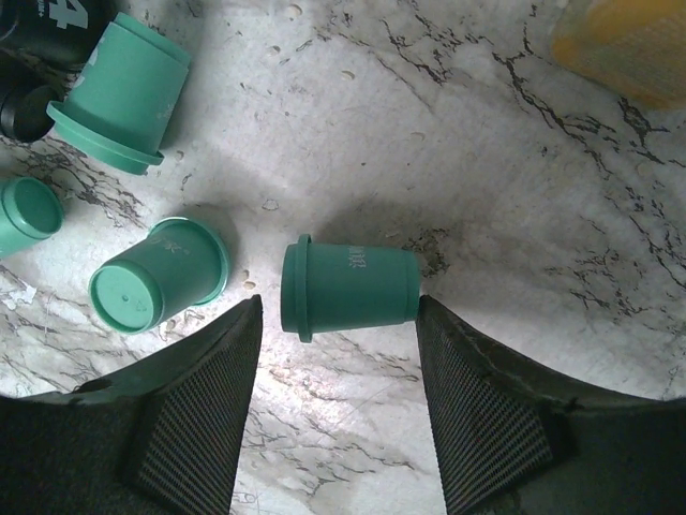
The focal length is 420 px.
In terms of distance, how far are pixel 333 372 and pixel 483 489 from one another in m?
0.100

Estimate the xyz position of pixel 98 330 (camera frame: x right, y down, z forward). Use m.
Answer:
(-0.112, 0.032, 0.189)

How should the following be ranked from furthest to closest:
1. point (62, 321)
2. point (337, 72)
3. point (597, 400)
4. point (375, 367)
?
point (62, 321) → point (375, 367) → point (337, 72) → point (597, 400)

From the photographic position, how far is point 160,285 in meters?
0.131

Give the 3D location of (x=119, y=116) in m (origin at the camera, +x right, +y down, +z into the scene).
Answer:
(-0.070, -0.044, 0.129)

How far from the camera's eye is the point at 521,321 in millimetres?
153

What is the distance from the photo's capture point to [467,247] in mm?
149

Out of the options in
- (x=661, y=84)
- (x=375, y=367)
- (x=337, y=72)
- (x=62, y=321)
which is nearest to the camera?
(x=661, y=84)

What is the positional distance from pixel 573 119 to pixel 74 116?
15.5 cm

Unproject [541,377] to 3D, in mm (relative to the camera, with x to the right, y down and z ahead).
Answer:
(37, 22, 79)

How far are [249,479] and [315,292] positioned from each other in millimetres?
121

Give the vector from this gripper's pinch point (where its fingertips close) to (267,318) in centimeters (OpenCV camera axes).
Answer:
(-2.6, 0.6, 2.3)

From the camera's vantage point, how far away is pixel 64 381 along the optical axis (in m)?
0.201

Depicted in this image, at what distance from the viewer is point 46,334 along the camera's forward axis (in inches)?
7.67

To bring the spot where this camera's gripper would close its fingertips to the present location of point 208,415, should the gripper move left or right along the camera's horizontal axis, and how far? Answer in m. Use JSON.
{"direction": "left", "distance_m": 0.025}

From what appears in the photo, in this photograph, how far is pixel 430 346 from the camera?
121 mm

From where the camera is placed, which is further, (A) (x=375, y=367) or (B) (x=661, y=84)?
(A) (x=375, y=367)

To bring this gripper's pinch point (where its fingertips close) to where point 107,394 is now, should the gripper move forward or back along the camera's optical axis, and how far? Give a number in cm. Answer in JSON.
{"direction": "back", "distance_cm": 7.9}

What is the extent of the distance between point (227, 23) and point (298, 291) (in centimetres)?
9.5

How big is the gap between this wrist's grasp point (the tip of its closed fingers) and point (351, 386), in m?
0.043

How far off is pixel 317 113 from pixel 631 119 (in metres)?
0.100

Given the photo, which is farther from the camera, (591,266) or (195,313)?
(195,313)

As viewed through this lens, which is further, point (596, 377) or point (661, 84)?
point (596, 377)

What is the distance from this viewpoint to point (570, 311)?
0.149 m

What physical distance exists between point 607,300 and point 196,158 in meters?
0.157

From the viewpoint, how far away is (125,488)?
63mm

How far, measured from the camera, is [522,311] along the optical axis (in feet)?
0.498
